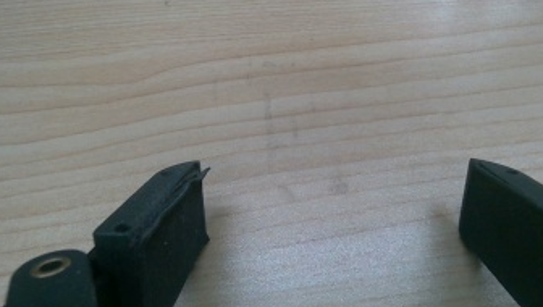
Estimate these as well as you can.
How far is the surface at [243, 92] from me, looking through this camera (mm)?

Approx. 136 mm

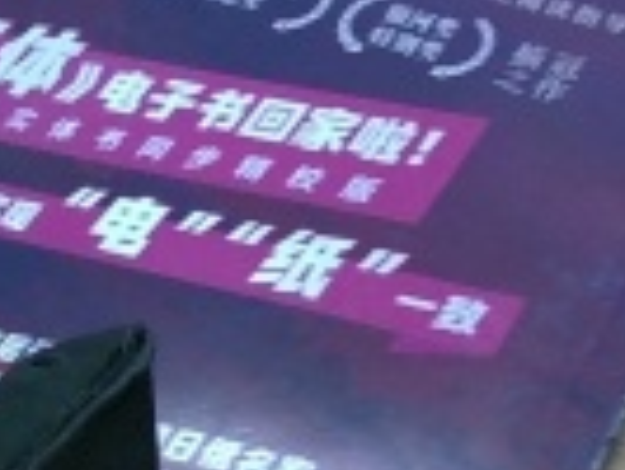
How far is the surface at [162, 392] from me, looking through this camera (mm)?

Approx. 144 mm

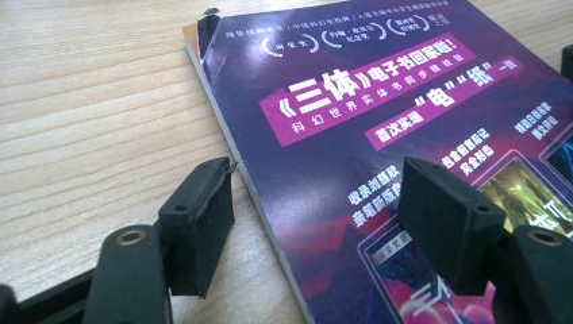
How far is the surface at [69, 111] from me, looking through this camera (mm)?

Approx. 123 mm

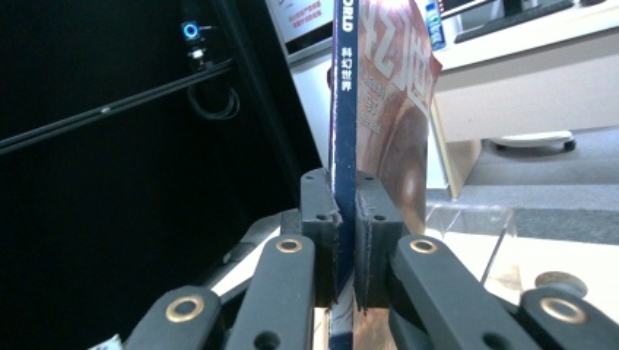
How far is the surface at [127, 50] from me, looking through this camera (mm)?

Approx. 1336 mm

